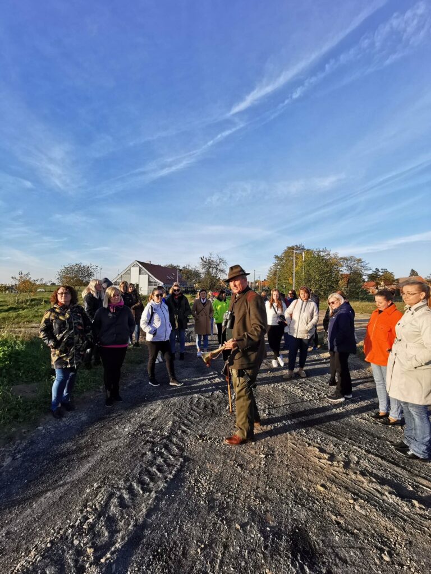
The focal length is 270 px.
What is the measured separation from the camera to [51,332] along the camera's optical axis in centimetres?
398

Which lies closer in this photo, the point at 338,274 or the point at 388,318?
the point at 388,318

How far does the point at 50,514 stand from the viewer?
2.26 m

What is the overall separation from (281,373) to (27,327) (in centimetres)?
1048

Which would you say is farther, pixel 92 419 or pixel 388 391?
pixel 92 419

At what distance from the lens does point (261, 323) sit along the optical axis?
323cm

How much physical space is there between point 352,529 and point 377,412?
2.49 m

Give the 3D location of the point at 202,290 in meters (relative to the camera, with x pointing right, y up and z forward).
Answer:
(-0.36, -0.10, 7.72)

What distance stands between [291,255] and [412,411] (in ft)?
170

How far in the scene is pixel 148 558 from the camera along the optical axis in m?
1.89

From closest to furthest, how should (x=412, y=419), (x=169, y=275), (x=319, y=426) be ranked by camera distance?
(x=412, y=419) < (x=319, y=426) < (x=169, y=275)

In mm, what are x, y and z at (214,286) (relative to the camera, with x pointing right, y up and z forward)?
(-221, 44, 42312)

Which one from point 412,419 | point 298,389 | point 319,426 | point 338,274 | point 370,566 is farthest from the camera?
point 338,274

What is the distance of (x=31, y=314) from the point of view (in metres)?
15.4

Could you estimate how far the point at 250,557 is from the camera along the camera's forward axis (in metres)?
1.91

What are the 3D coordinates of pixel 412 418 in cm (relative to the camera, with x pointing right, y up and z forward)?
(224, -150, 306)

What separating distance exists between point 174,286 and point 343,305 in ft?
13.3

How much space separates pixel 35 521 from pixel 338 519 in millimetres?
2487

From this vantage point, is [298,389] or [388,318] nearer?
[388,318]

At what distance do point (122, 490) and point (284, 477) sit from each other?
62.3 inches

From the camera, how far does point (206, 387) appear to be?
16.9ft

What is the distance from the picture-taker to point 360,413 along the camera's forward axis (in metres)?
4.18

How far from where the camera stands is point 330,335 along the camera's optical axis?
4738mm
